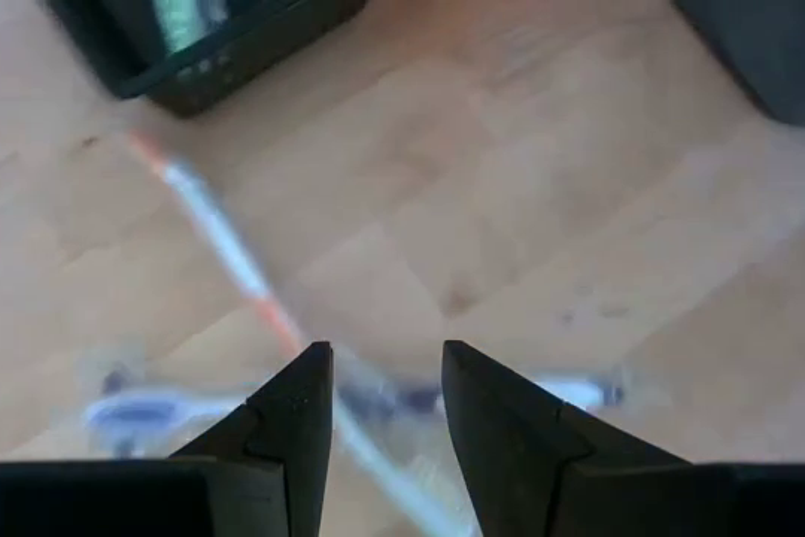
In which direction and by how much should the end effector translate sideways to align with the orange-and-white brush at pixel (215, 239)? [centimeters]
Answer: Left 5.5 centimeters
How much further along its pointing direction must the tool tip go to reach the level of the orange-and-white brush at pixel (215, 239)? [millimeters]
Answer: 70 millimeters
